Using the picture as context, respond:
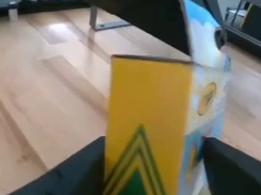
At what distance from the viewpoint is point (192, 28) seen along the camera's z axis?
0.077 metres

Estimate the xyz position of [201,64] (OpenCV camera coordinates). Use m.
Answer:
(0.022, -0.010, 0.081)

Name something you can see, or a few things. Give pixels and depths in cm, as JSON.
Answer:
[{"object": "yellow-and-green crayon box", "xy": [155, 149], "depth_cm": 7.8}]

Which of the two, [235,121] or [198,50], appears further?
[235,121]

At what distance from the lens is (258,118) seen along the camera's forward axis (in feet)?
0.990

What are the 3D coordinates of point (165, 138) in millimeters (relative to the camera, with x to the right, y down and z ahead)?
(10, 12, 76)

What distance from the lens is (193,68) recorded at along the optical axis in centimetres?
7.3

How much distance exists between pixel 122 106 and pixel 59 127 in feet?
0.562

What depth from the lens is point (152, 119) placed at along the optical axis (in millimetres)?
77

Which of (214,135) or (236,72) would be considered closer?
(214,135)

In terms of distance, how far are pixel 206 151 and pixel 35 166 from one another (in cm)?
14.8

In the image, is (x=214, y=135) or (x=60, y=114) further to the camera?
(x=60, y=114)

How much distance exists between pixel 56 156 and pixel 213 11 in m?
0.169

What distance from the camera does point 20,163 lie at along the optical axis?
0.662ft

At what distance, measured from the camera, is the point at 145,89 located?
76 millimetres

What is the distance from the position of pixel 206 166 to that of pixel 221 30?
0.052m

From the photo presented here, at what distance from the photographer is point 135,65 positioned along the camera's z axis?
0.075 m

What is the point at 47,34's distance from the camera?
14.68 inches
